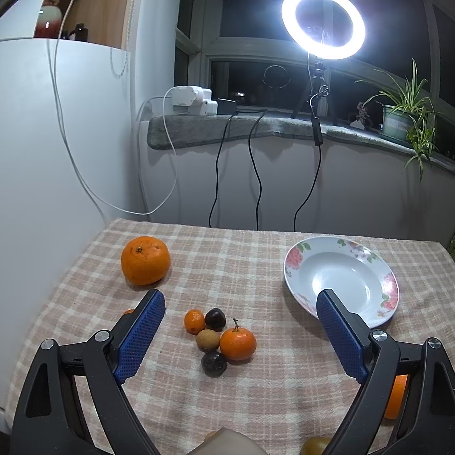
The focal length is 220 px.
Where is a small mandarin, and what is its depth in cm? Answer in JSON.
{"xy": [194, 320], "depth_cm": 22.3}
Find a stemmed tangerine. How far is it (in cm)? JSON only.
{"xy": [238, 343], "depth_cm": 19.0}
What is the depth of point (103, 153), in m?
0.365
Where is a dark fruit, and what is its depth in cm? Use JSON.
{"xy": [215, 319], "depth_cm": 22.7}
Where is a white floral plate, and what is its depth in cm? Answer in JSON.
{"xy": [341, 275], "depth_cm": 30.3}
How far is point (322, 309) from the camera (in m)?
0.100
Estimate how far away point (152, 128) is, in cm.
45.6
